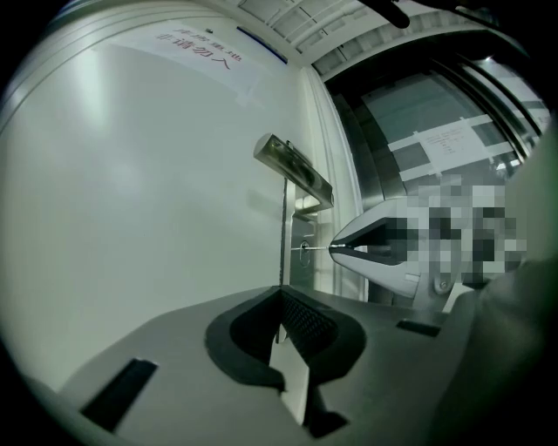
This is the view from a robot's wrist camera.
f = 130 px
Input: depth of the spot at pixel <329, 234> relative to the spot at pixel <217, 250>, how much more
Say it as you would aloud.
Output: Ten centimetres.
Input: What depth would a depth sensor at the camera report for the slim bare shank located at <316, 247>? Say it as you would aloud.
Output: Twenty-one centimetres.
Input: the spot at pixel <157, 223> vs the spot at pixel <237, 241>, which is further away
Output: The spot at pixel <237, 241>.
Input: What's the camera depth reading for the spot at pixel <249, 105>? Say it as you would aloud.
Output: Eighteen centimetres.
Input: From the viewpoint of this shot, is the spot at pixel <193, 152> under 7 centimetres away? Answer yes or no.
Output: No.
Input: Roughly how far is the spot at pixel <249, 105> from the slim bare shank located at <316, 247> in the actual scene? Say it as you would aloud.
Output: Twenty-seven centimetres.
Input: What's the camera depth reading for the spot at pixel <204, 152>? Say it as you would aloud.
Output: Twelve centimetres.
